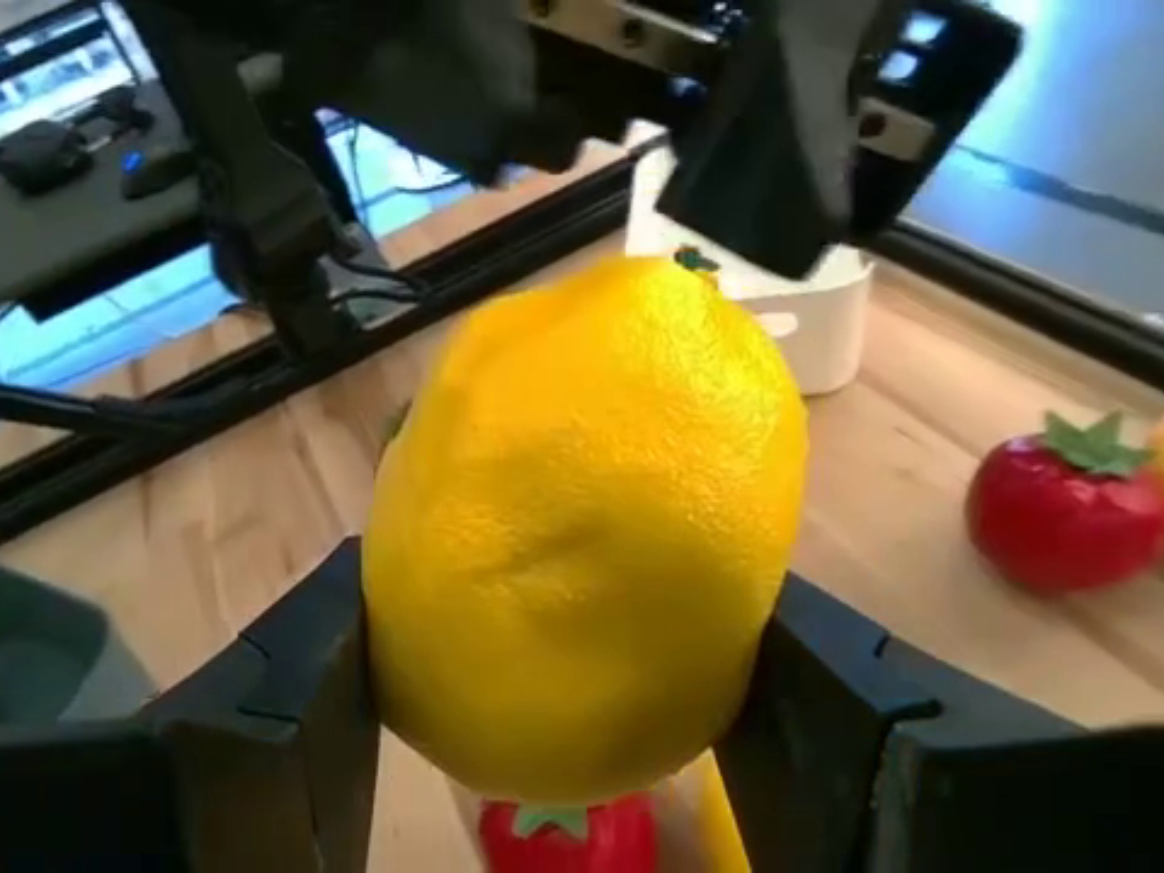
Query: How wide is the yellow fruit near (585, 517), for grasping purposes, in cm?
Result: about 4.3 centimetres
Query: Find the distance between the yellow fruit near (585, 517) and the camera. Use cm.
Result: about 7.4 centimetres
